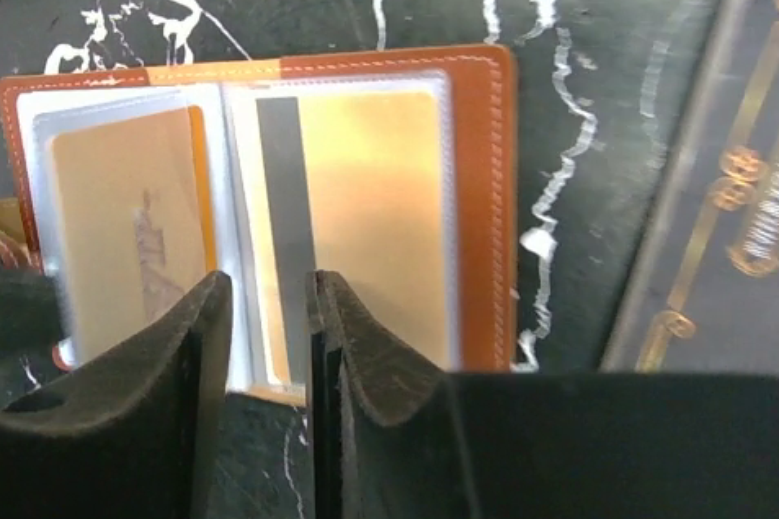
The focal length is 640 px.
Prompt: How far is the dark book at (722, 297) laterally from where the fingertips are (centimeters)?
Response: right by 10.2

